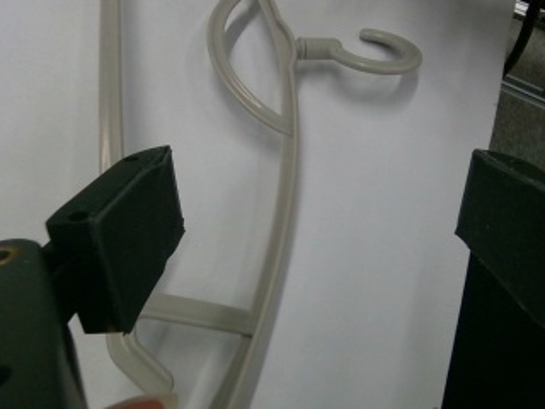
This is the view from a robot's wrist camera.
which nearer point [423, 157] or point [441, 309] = point [441, 309]
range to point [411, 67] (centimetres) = 22.8
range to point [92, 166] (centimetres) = 19.9
